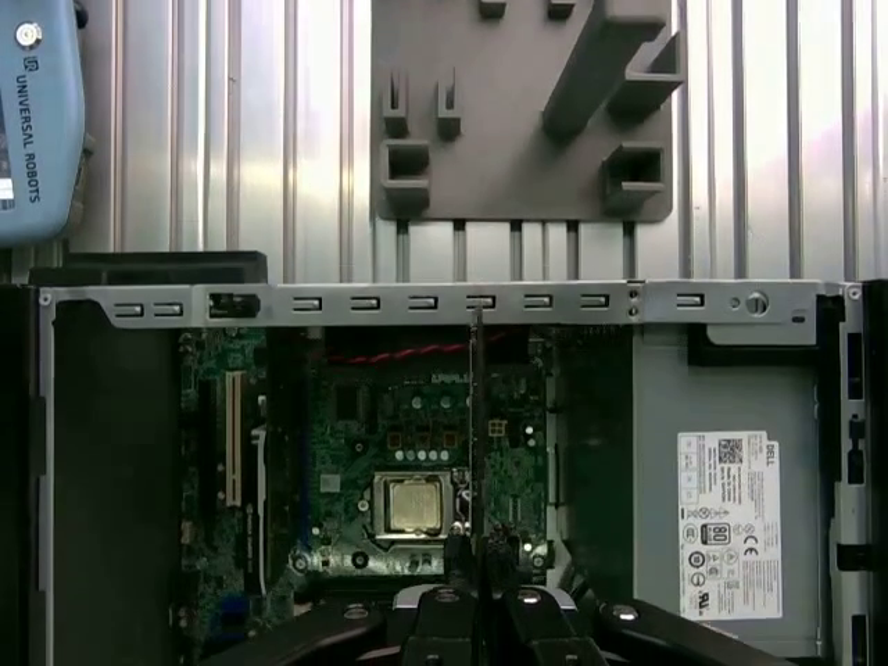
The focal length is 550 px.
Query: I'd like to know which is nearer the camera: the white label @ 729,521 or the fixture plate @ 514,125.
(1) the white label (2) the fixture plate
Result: (1) the white label
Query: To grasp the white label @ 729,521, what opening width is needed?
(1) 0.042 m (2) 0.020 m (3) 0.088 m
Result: (1) 0.042 m
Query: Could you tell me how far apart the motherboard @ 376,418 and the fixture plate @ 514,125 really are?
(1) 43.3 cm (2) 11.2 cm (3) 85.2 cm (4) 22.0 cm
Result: (4) 22.0 cm
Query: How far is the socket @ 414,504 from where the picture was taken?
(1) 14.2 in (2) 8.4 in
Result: (1) 14.2 in
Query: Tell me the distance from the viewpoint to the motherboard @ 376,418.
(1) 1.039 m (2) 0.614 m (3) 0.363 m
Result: (3) 0.363 m
